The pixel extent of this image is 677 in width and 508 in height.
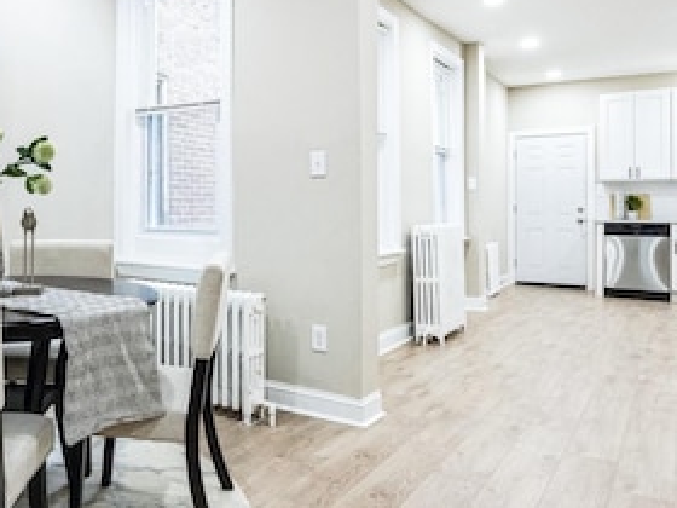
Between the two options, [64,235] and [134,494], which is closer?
[134,494]

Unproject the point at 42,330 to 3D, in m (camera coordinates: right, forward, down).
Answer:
(-0.79, 1.57, 0.21)

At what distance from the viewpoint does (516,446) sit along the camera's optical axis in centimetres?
317

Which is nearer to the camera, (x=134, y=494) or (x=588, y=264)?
(x=134, y=494)

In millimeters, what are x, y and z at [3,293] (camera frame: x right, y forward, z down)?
(-1068, 1844, 131)

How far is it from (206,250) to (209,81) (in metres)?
1.01

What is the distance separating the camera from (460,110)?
6.75 m

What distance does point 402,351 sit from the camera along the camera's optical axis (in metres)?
5.00

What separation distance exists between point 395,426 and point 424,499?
764mm

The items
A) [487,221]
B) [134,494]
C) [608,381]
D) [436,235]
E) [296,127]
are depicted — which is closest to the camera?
[134,494]

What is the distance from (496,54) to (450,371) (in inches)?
163

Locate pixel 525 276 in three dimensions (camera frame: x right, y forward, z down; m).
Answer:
(2.27, 9.25, 0.25)

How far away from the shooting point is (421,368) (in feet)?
14.8

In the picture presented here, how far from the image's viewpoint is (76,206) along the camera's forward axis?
3.46m

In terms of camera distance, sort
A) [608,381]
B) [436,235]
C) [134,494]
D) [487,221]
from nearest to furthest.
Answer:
1. [134,494]
2. [608,381]
3. [436,235]
4. [487,221]

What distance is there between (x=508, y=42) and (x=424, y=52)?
4.83 feet

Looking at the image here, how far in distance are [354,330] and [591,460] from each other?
1077mm

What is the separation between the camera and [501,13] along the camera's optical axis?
18.8 ft

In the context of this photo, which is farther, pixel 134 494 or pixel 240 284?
pixel 240 284

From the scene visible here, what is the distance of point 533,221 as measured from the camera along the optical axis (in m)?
9.11

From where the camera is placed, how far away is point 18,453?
4.58 ft

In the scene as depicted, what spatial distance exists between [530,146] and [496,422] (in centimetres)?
625

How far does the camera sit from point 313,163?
3.26m
